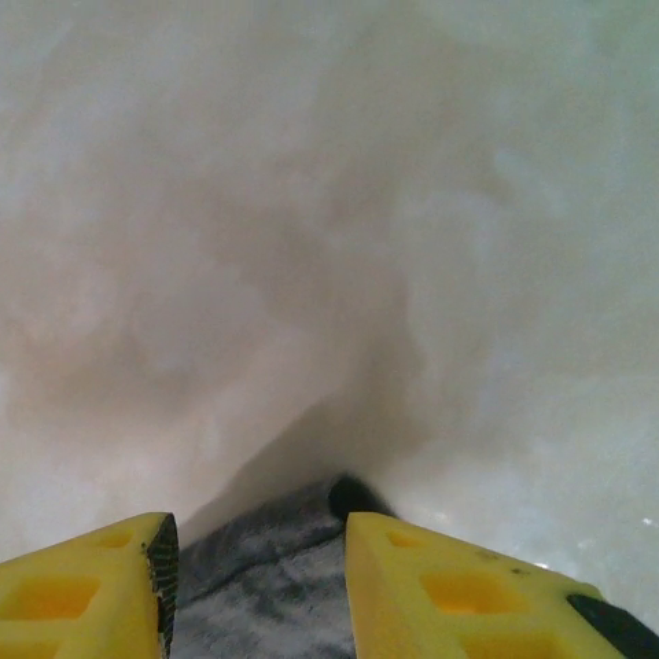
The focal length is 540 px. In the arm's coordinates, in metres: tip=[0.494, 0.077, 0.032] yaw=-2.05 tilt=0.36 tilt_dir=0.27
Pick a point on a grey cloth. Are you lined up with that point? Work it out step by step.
Grey cloth: at (261, 584)
Going straight down, the gripper lands at: (278, 498)
Error right in the picture ≈ -0.003 m
Error up in the picture ≈ -0.016 m
Picture right, in the arm's axes = (cos(yaw), sin(yaw)) = (cos(-2.05), sin(-2.05)) = (-0.461, -0.887)
Picture up, in the arm's axes = (-sin(yaw), cos(yaw)) = (0.887, -0.461)
Move = error right × picture right + error up × picture up = -0.003 × (-0.461, -0.887) + (-0.016) × (0.887, -0.461) = (-0.013, 0.010) m
Goal = tip + move = (0.494, 0.077) + (-0.013, 0.010) = (0.481, 0.087) m
Distance to move = √((-0.013)² + 0.010²) = 0.016 m
Lined up (within 0.02 m)? 0.016 < 0.02, so yes
